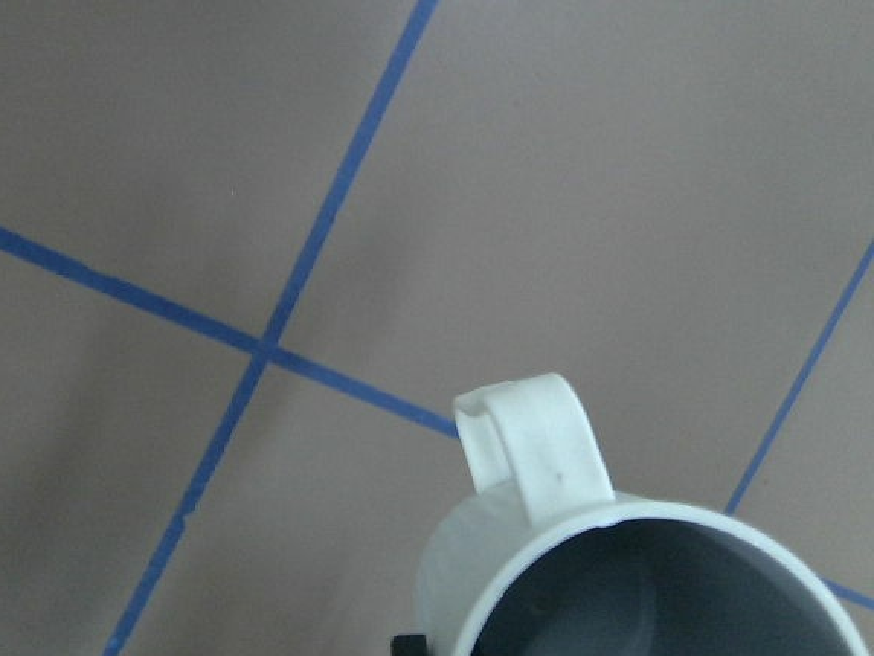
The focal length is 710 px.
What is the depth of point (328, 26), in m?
0.36
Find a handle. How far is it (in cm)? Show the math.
Position in the image: (526, 434)
Endpoints: (510, 383), (552, 514)
Size in pixels = √((552 − 510)² + (514 − 383)²) = 138 px
Actual size ≈ 3.1 cm
Depth = focal length × actual size ÷ size in pixels = 710 × 3.1 ÷ 138 = 15.9 cm
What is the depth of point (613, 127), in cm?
43.5
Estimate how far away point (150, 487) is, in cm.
38.7
